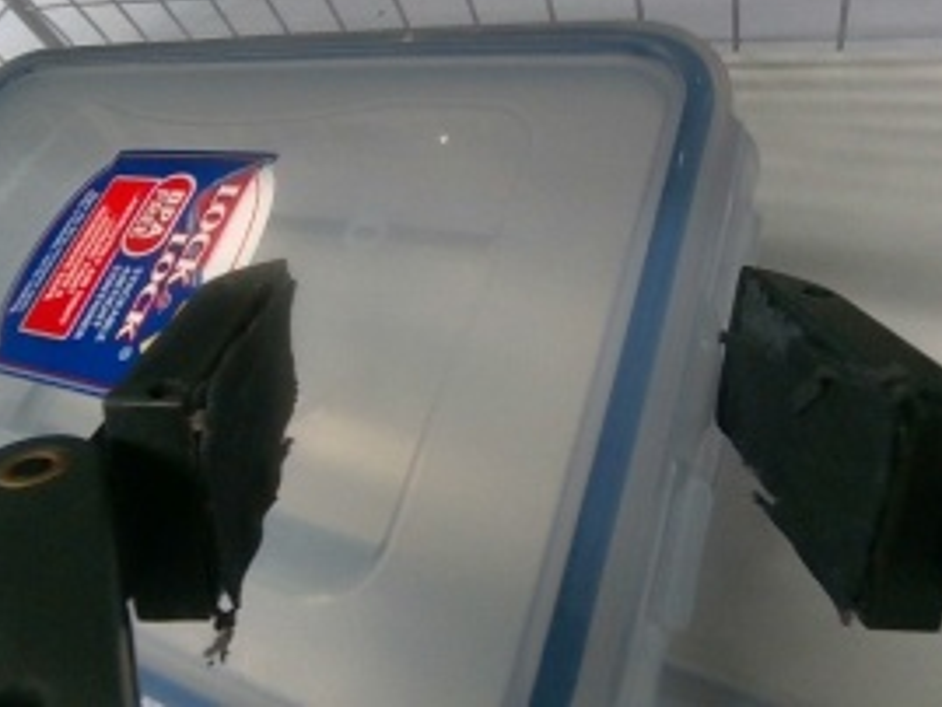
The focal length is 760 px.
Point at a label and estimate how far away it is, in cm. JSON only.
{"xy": [138, 267], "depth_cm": 15.1}
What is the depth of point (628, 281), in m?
0.101
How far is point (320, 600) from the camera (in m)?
0.110
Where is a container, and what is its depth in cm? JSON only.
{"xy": [393, 306], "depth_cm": 11.8}
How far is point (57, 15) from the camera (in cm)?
37.3
